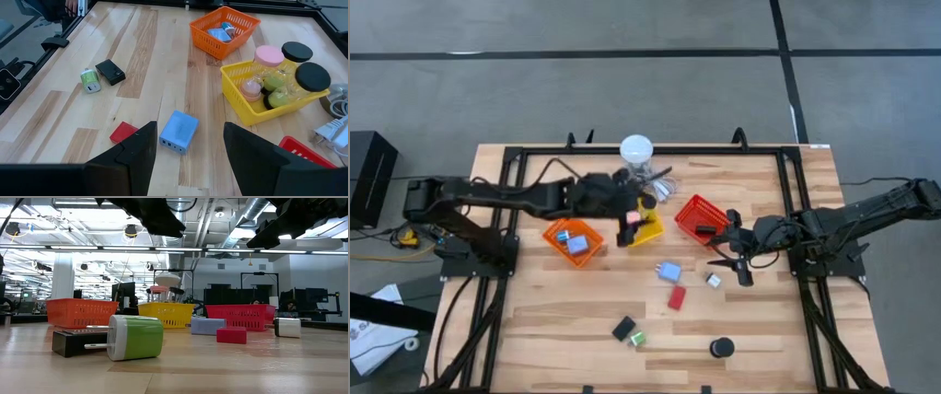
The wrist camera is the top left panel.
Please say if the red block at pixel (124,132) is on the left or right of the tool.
Left.
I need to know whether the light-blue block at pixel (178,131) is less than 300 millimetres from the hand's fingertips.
Yes.
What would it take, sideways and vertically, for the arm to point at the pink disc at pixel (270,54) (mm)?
Right 139 millimetres / up 24 millimetres.
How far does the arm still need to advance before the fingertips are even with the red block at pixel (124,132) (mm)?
144 millimetres.
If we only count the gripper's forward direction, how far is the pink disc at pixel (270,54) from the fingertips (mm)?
186 millimetres.
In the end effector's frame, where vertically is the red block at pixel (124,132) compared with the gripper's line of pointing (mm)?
Down 90 millimetres.
